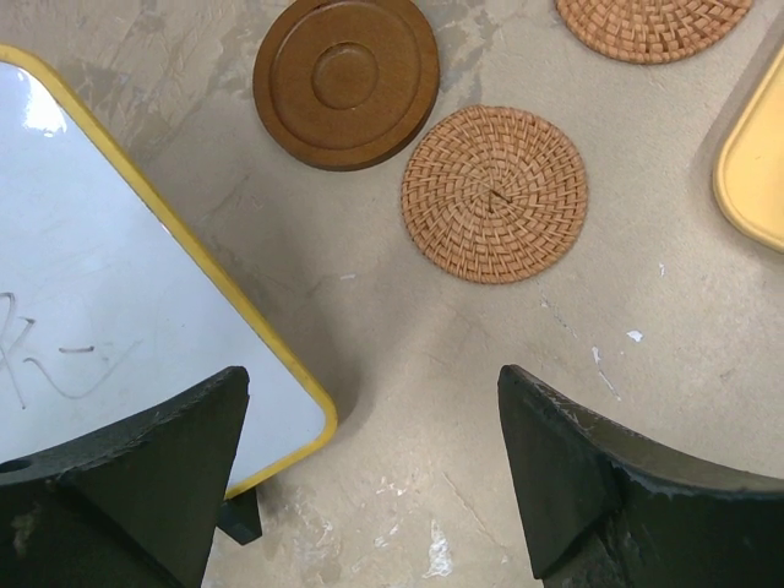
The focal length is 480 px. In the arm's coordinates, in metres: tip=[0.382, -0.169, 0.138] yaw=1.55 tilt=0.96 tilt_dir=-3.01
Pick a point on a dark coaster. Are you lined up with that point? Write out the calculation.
Dark coaster: at (347, 80)
Going straight down, the gripper lands at: (425, 366)
Gap right in the picture ~ -0.043 m
Gap up in the picture ~ 0.164 m
Picture right, in the arm's axes = (cos(yaw), sin(yaw)) = (cos(1.55), sin(1.55)) = (0.021, 1.000)
Picture up, in the arm's axes = (-sin(yaw), cos(yaw)) = (-1.000, 0.021)
Move = gap right * picture right + gap up * picture up = -0.043 * (0.021, 1.000) + 0.164 * (-1.000, 0.021) = (-0.165, -0.040) m
New position = tip + move = (0.382, -0.169) + (-0.165, -0.040) = (0.217, -0.209) m
Distance to move = sqrt((-0.165)**2 + (-0.040)**2) = 0.170 m
Lined up (within 0.02 m)? 0.170 >= 0.02, so no
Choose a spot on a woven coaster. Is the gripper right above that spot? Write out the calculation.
Woven coaster: at (494, 192)
Going straight down, the gripper lands at: (425, 366)
Gap right in the picture ~ 0.039 m
Gap up in the picture ~ 0.093 m
Picture right, in the arm's axes = (cos(yaw), sin(yaw)) = (cos(1.55), sin(1.55)) = (0.021, 1.000)
Picture up, in the arm's axes = (-sin(yaw), cos(yaw)) = (-1.000, 0.021)
Move = gap right * picture right + gap up * picture up = 0.039 * (0.021, 1.000) + 0.093 * (-1.000, 0.021) = (-0.092, 0.041) m
New position = tip + move = (0.382, -0.169) + (-0.092, 0.041) = (0.290, -0.128) m
Distance to move = sqrt((-0.092)**2 + 0.041**2) = 0.101 m
Lined up (within 0.02 m)? 0.101 >= 0.02, so no
